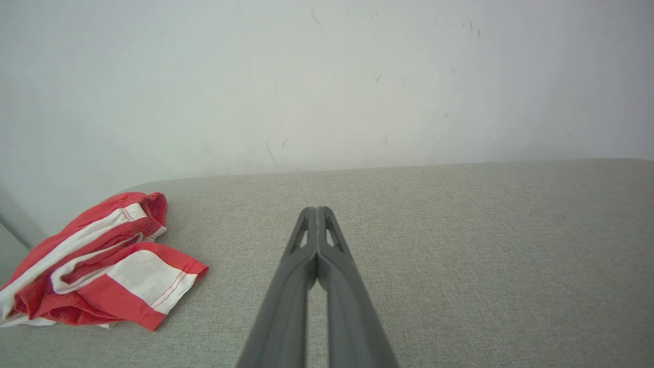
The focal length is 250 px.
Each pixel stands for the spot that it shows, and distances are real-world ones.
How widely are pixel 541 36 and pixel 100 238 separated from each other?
744mm

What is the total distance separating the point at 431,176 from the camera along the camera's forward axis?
1.332ft

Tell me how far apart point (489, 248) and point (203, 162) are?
0.595 meters

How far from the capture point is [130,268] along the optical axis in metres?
0.231

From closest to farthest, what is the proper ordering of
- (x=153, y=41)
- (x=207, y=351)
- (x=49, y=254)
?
(x=207, y=351) → (x=49, y=254) → (x=153, y=41)

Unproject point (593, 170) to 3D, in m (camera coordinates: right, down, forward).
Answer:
(0.449, -0.042, 0.392)

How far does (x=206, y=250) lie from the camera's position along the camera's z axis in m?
0.291

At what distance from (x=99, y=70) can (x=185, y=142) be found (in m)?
0.203

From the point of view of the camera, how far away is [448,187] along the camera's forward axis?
0.371 m

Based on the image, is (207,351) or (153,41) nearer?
(207,351)

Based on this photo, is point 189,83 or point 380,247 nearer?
point 380,247

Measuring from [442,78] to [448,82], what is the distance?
17mm

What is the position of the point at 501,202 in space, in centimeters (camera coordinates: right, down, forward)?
(23.8, 1.0, 33.0)

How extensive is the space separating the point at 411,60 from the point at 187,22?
0.412m

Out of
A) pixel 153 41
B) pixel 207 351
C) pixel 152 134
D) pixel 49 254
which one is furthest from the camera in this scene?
pixel 152 134

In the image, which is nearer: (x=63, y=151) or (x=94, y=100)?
(x=94, y=100)

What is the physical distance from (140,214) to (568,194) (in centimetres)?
55.3

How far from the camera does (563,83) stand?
489mm

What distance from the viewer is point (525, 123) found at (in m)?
0.543

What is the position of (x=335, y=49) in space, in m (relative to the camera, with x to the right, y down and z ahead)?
(0.018, -0.271, 0.456)

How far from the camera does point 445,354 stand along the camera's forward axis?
189mm

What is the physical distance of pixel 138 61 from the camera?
18.04 inches

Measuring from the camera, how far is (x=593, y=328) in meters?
0.193
